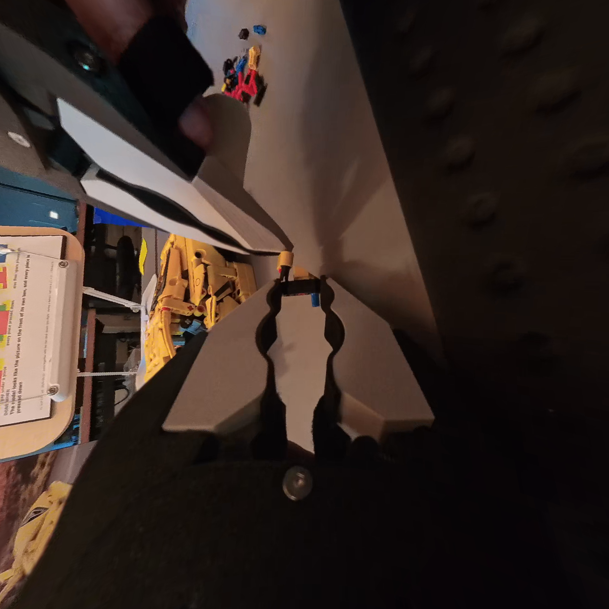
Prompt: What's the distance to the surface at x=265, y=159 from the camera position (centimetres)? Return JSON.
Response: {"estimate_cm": 21.9}

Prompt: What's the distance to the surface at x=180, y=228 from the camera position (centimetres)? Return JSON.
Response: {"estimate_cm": 13.6}

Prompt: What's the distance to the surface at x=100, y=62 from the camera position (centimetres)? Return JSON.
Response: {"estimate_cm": 7.3}

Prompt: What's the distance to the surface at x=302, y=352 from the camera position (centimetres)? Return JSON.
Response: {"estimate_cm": 17.0}

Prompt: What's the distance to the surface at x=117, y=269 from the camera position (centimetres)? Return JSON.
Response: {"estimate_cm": 222.7}

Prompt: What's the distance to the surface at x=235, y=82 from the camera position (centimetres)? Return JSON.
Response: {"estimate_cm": 26.1}

